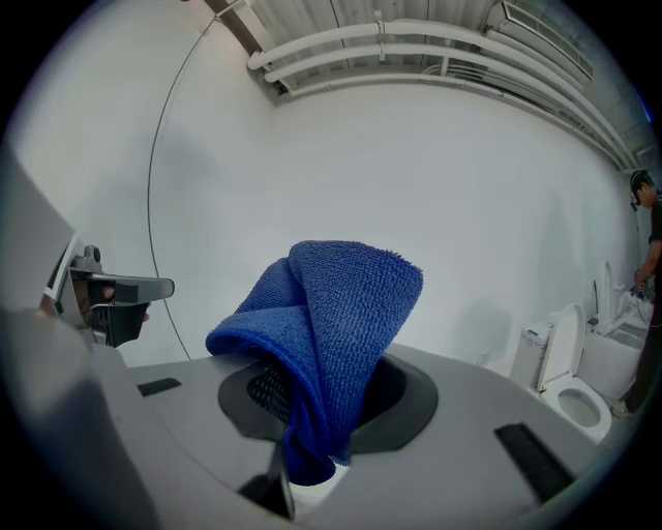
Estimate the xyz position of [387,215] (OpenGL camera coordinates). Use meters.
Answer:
(0.320, 0.265, -0.868)

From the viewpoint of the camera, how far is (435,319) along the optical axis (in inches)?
32.30

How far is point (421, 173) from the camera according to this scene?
2.645ft

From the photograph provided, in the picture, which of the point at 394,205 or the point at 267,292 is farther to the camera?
the point at 394,205

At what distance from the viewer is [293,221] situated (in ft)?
3.300

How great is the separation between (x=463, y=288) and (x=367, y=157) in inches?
39.52

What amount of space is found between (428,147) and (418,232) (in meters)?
0.582

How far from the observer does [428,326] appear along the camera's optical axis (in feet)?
2.730

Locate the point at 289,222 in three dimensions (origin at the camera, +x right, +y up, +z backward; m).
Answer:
(-0.293, 0.263, -1.013)

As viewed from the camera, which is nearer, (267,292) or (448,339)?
(267,292)

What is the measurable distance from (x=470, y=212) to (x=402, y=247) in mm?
493

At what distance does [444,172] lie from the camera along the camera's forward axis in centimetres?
77.0

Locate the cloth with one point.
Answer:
(341, 311)

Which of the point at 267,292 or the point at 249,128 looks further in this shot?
the point at 249,128

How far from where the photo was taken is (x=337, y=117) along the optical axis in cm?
90.8

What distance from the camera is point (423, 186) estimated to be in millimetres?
808

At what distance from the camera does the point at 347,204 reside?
3.016ft

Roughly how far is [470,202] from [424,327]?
0.823 m
